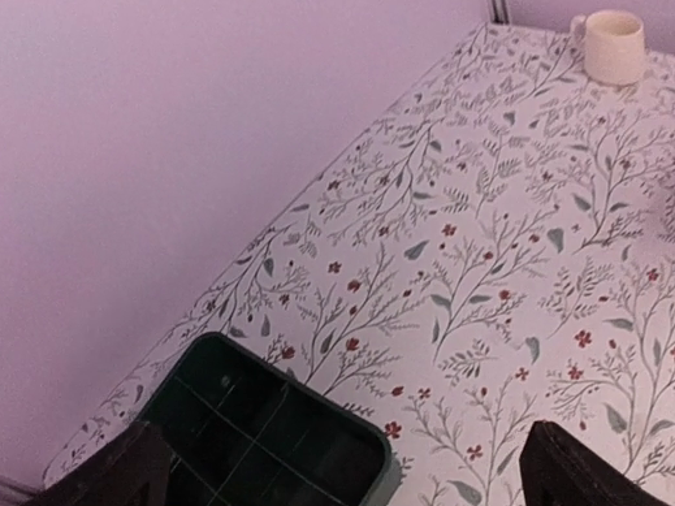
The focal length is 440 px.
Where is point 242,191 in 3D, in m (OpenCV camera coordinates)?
(-0.126, -0.080, 0.574)

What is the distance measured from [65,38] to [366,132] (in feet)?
1.498

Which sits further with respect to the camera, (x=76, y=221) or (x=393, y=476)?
(x=76, y=221)

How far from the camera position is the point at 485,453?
343 millimetres

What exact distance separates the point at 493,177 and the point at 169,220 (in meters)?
0.404

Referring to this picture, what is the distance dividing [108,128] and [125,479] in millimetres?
435

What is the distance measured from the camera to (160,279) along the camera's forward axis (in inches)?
21.05

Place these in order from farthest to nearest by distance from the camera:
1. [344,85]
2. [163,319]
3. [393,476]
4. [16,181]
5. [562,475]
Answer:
[344,85] > [163,319] > [16,181] > [393,476] > [562,475]

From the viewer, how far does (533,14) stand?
74.7 cm

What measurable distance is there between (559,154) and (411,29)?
1.087 ft

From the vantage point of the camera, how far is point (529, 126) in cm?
55.6

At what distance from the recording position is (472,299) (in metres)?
0.439

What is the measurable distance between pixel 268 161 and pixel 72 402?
1.392 ft

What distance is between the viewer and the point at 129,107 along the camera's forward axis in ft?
1.398

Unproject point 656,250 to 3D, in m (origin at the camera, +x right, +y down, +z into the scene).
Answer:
(0.333, 0.002, 0.383)

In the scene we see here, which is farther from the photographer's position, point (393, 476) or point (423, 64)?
point (423, 64)

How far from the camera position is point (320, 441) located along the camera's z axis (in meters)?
0.401

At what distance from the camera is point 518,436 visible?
341 mm

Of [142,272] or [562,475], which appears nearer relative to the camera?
[562,475]

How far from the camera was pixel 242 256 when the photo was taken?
604 millimetres

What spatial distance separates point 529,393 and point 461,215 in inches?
9.04

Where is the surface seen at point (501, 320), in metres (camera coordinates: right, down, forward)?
(0.160, 0.068, 0.412)

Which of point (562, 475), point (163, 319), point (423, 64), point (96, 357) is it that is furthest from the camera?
point (423, 64)
